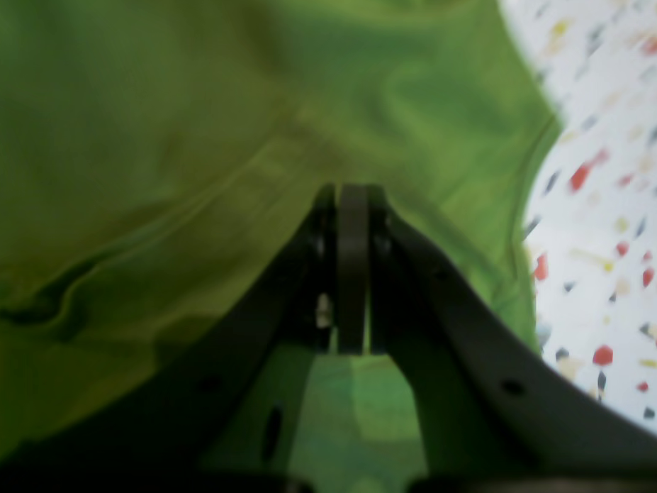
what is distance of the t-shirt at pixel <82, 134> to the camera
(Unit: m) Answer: Approximately 0.165 m.
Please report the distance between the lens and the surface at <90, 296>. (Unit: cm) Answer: Approximately 16.2 cm.
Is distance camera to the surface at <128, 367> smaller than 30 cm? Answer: Yes.
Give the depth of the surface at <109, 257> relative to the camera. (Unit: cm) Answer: Approximately 16.4 cm.
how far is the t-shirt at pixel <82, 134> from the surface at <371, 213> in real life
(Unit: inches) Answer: Approximately 5.2 in.
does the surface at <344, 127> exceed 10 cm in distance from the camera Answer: Yes.
